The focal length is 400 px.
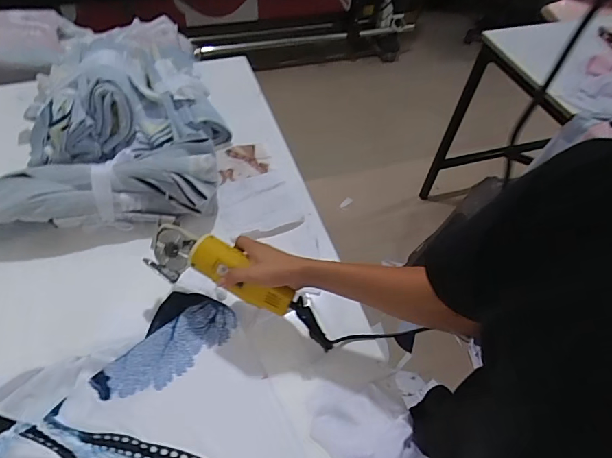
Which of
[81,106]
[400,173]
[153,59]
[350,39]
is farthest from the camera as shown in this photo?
[350,39]

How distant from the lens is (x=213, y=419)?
58.5cm

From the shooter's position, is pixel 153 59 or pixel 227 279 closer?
pixel 227 279

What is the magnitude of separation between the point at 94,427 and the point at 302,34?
2313 mm

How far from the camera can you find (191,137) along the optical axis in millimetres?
818

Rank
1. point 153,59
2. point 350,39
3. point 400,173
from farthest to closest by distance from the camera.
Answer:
1. point 350,39
2. point 400,173
3. point 153,59

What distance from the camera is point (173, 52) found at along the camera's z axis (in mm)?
1069

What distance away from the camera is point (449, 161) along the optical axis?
178.7 cm

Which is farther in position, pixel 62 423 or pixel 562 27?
pixel 562 27

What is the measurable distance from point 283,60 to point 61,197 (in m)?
1.89

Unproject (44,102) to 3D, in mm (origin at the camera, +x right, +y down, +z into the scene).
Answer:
(-577, -279, 881)

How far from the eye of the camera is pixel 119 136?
82.2 cm

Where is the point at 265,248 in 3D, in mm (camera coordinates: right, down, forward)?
(-61, 30, 611)

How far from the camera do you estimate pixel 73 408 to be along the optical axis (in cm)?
56.4

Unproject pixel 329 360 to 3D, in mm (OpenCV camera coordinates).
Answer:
(38, 213, 649)

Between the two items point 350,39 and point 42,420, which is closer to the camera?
point 42,420

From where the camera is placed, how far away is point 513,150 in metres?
1.83

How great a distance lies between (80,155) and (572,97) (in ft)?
4.38

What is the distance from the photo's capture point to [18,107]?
44.12 inches

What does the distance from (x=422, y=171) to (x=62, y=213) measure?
1700mm

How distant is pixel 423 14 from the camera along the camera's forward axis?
2354mm

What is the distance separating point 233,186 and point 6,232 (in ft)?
1.36

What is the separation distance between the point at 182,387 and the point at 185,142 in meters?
0.46
